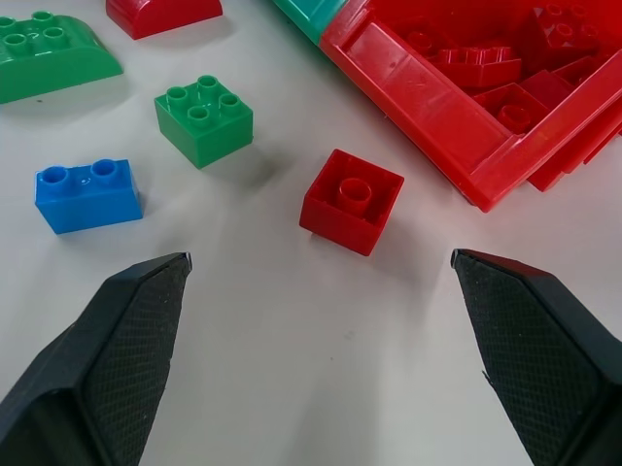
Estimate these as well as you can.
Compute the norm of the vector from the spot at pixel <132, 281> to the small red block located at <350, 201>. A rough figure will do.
Around 9 cm.
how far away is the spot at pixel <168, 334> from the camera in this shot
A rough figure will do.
9 cm from the camera.
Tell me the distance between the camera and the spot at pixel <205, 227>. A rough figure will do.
Looks like 16 cm.
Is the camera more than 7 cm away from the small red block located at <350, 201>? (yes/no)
yes
